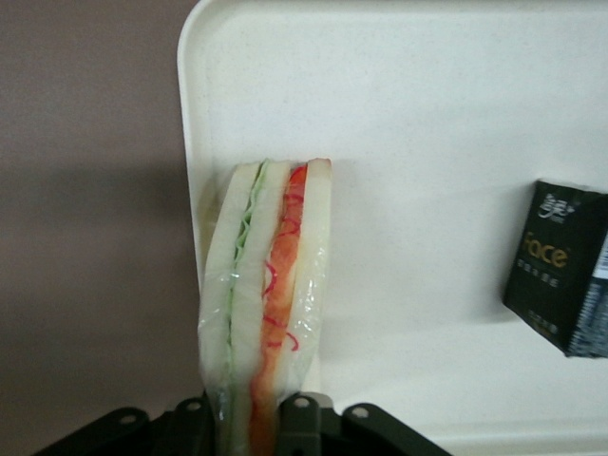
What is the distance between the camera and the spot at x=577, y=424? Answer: around 24.3cm
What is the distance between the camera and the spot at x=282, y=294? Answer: around 12.8cm
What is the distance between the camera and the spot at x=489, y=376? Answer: around 23.1cm
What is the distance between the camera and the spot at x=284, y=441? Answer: around 9.0cm
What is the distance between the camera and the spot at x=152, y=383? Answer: around 22.4cm
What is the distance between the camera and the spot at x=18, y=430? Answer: around 22.9cm
